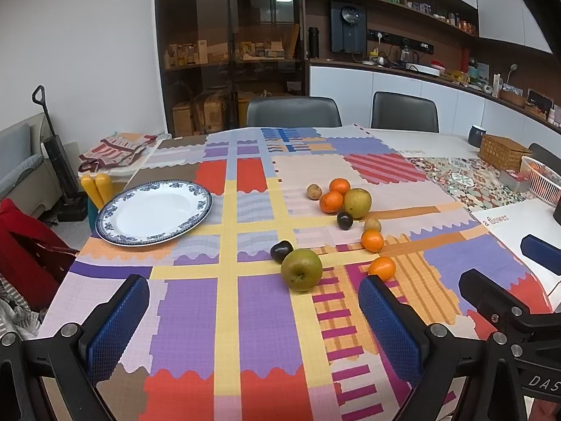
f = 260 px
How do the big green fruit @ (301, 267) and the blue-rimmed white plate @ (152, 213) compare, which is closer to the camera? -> big green fruit
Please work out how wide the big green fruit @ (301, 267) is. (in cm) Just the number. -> 4.6
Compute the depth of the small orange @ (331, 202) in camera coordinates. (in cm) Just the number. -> 39.6
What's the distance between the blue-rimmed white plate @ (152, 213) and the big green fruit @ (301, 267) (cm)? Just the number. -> 29.3
